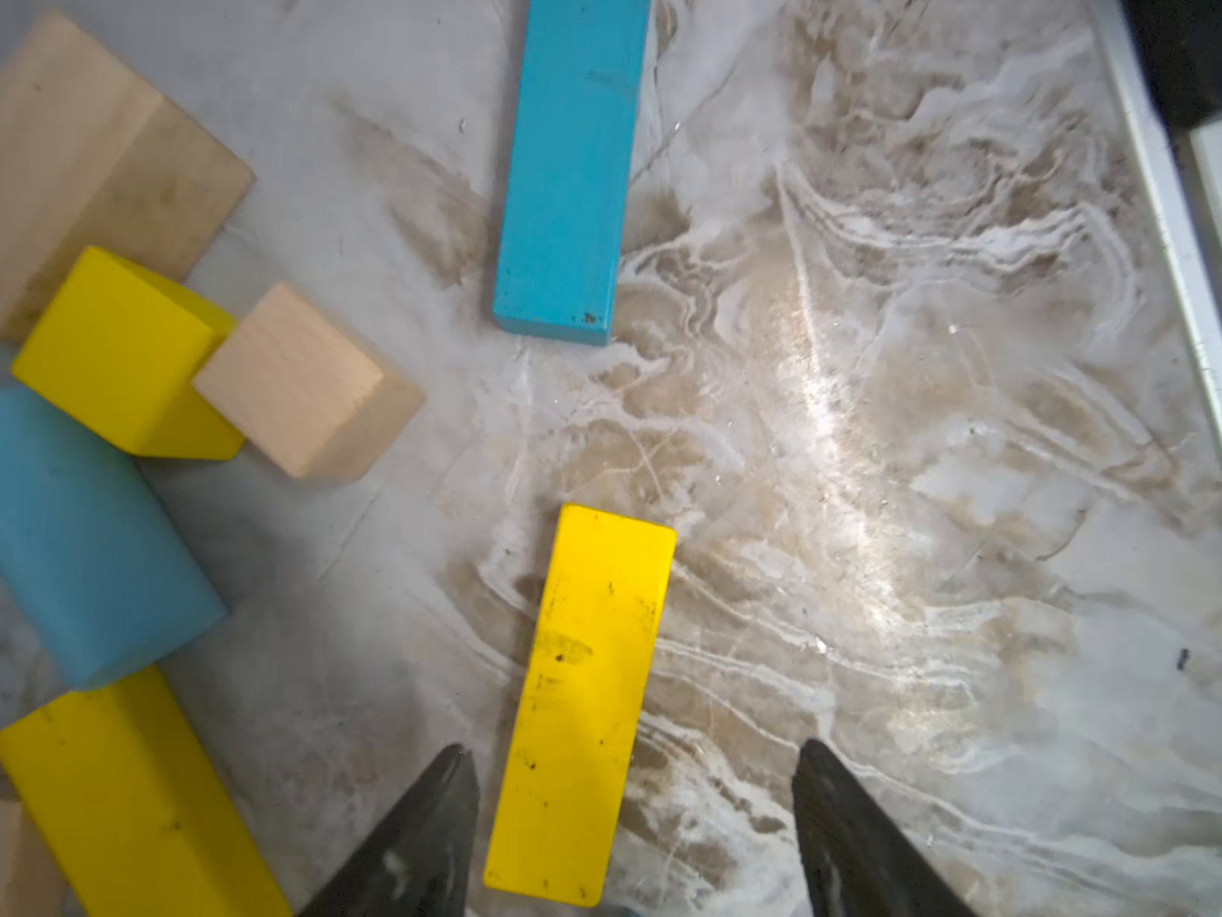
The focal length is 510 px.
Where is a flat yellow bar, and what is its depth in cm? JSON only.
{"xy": [596, 675], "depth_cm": 12.5}
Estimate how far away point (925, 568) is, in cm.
14.4
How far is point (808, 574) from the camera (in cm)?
14.2
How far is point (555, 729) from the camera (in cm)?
12.4
